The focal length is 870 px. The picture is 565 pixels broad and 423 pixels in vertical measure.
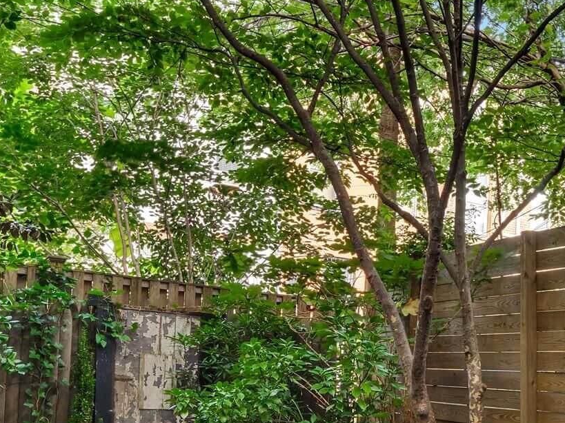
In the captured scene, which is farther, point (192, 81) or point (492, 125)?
point (192, 81)

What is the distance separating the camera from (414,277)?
20.4 feet

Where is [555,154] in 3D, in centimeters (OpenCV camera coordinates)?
(165, -34, 533)

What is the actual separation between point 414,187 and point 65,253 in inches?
293

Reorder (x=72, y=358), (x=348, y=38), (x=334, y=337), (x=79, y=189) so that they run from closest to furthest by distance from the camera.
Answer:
(x=348, y=38) < (x=334, y=337) < (x=72, y=358) < (x=79, y=189)

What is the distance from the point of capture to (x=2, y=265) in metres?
6.46

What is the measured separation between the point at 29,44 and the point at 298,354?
17.9ft

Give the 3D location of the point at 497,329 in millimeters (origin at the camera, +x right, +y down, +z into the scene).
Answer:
(1453, 802, 5892)

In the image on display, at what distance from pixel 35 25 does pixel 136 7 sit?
16.7 ft

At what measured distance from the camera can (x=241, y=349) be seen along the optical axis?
6.10 meters

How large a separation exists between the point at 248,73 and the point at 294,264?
4.33ft

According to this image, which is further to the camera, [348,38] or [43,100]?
[43,100]

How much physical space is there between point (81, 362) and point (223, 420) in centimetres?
157

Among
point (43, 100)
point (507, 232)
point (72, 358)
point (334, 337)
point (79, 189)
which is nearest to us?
point (334, 337)

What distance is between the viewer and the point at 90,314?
6716mm

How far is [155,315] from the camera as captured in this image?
6974 millimetres

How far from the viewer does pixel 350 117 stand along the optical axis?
236 inches

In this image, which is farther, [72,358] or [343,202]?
[72,358]

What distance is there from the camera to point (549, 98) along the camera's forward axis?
20.8ft

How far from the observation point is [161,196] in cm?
954

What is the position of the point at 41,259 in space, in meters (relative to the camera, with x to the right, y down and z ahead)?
(-1.91, 0.38, 6.89)

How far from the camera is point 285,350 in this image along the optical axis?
5.75m

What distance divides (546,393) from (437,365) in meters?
1.39
